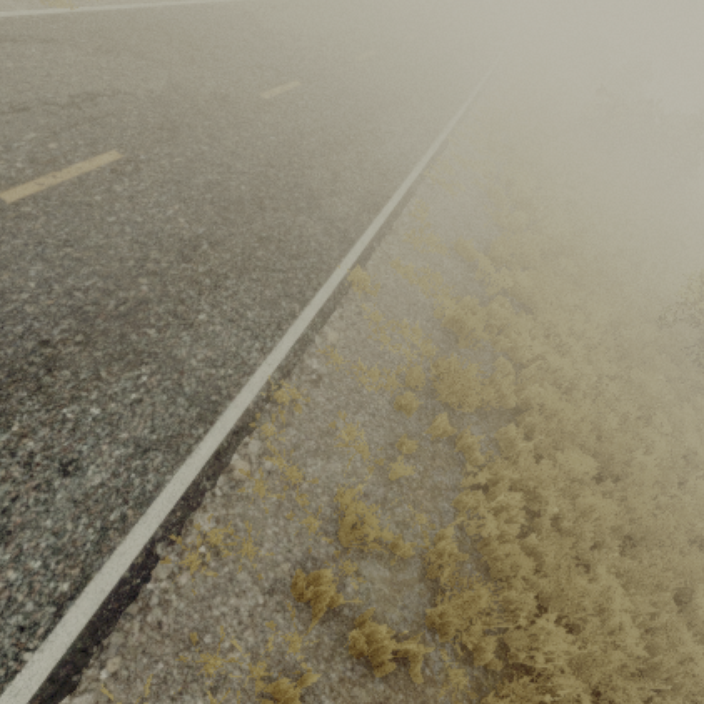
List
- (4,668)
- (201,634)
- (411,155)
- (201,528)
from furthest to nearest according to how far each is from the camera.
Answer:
1. (411,155)
2. (201,528)
3. (201,634)
4. (4,668)

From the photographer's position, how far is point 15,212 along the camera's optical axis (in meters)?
6.14

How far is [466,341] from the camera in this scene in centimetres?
937

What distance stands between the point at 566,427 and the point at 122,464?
275 inches

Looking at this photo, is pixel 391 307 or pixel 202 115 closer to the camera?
pixel 391 307

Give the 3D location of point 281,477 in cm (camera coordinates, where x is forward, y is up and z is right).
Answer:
(566, -139, -79)

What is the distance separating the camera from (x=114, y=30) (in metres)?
11.0

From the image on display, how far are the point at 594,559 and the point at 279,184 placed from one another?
7.91 meters

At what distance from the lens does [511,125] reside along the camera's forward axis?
2308cm

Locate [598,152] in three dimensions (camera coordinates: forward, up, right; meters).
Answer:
(28.08, 9.39, 11.73)

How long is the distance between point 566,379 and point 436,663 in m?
6.69

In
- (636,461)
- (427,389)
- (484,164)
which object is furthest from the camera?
(484,164)

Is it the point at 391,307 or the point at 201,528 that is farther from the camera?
the point at 391,307

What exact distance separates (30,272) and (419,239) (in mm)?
8026

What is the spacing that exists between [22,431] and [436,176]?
12.5 meters

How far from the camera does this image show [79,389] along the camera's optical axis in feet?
16.3

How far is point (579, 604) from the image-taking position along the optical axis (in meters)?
6.64

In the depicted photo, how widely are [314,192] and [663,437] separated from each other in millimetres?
8430

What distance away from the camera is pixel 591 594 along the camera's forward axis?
259 inches

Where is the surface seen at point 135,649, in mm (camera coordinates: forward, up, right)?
(3850, -2350, -1706)

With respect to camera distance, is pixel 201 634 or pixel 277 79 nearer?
pixel 201 634

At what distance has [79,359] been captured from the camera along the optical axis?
5.21 meters
